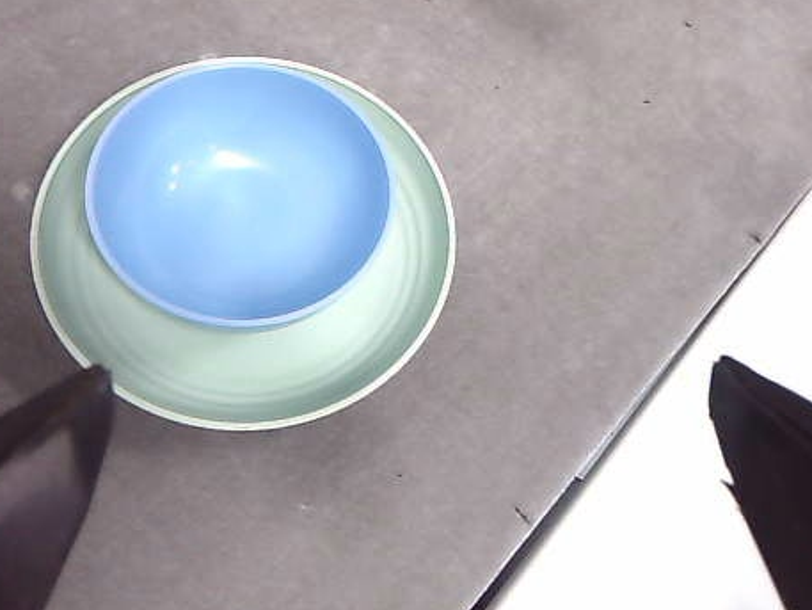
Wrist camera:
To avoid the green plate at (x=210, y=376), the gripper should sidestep right.
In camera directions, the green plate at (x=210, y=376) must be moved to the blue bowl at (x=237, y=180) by 0.003 meters right, 0.090 meters up and 0.039 meters forward.
